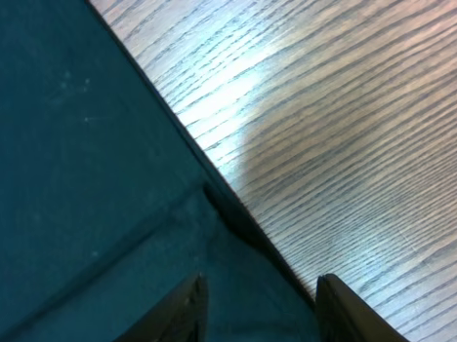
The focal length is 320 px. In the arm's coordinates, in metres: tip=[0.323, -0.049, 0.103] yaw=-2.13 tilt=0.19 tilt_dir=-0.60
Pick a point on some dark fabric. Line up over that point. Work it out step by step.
Dark fabric: pixel (73, 159)
Where the gripper would land: (260, 187)
Offset right in the image ≈ -0.119 m
Offset up in the image ≈ 0.017 m
Image right, in the arm's axes = (cos(yaw), sin(yaw)) = (cos(-2.13), sin(-2.13)) = (-0.531, -0.848)
Image up, in the arm's axes = (-sin(yaw), cos(yaw)) = (0.848, -0.531)
Move = offset right · image right + offset up · image up = -0.119 · (-0.531, -0.848) + 0.017 · (0.848, -0.531) = (0.078, 0.092) m
New position = tip + move = (0.323, -0.049) + (0.078, 0.092) = (0.401, 0.043) m
Distance to move = √(0.078² + 0.092²) = 0.121 m
Lined up to begin with (within 0.02 m)? 0.121 ≥ 0.02, so no
